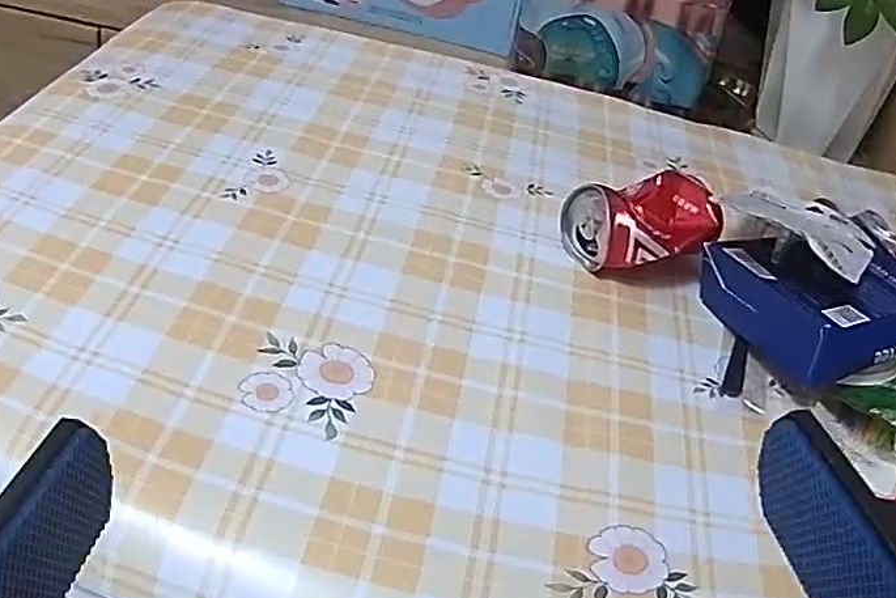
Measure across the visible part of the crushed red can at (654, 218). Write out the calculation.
Physical size: about 10.9 cm
Opposite edges: (563, 236), (720, 205)
Apparent size = sqrt((720 - 563)^2 + (236 - 205)^2) = 160 px
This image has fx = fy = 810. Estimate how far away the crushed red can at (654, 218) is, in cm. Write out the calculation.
Depth = focal length * physical size / apparent size = 810 * 10.9 / 160 = 55.2 cm
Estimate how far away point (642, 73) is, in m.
0.78
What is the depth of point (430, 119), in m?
0.66
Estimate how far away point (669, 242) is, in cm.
50.2
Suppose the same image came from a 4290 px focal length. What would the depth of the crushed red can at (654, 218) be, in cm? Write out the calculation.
Depth = focal length * physical size / apparent size = 4290 * 10.9 / 160 = 292.3 cm
